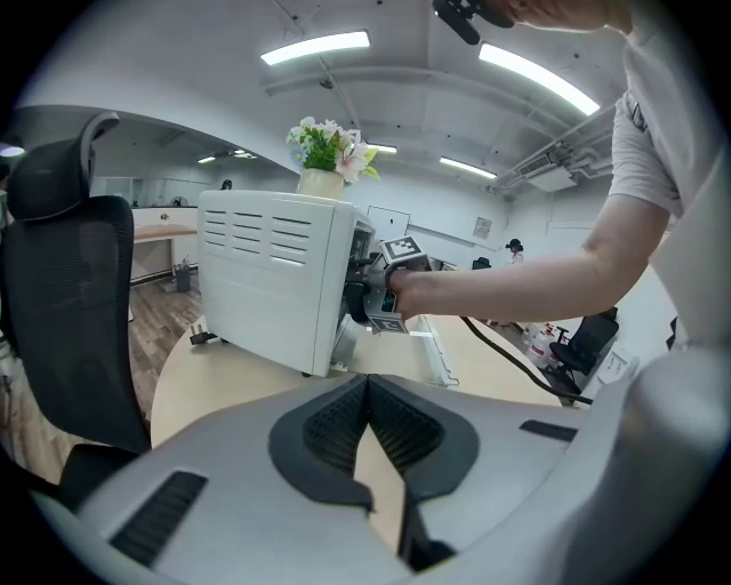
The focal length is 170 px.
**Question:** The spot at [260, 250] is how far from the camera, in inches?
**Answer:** 7.6 in

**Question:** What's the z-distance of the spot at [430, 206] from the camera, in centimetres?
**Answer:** 439.1 cm

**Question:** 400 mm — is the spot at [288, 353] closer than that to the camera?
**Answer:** yes

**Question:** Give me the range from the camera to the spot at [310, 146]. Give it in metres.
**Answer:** 0.238 m

